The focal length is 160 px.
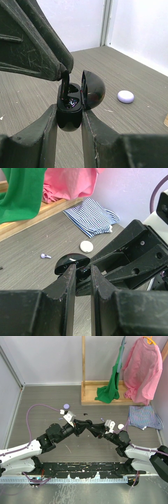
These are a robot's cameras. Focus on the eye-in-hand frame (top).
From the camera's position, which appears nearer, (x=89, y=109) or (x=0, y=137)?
(x=0, y=137)

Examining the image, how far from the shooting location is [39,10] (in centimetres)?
13.4

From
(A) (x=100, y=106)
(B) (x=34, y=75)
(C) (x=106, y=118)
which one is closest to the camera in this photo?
(B) (x=34, y=75)

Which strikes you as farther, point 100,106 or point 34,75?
point 100,106

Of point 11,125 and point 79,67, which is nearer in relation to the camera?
point 11,125

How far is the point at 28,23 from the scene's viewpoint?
109 millimetres

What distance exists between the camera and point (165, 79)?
0.629 metres

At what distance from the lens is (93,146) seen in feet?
0.215

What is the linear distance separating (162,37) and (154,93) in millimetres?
258

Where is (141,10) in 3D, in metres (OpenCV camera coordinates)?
(0.244, -0.312, 0.711)

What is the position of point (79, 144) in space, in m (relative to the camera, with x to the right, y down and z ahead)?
(-0.009, 0.136, 0.358)

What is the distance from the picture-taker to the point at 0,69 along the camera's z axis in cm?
11.9

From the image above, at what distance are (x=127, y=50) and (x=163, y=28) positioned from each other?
0.202m

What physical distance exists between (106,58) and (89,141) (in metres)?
0.701

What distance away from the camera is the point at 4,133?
364 millimetres

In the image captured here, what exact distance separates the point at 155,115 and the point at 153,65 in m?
0.319

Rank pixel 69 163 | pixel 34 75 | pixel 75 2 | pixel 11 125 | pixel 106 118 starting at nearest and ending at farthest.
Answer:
pixel 34 75, pixel 69 163, pixel 11 125, pixel 106 118, pixel 75 2

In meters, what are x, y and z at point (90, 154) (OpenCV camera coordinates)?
(0.003, 0.034, 0.078)

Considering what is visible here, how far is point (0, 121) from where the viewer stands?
1.293ft

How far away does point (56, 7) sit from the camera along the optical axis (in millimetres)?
721

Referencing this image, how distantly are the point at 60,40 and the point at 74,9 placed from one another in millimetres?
714

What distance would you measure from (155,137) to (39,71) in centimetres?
9.5

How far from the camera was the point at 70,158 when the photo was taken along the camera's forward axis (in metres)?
0.330
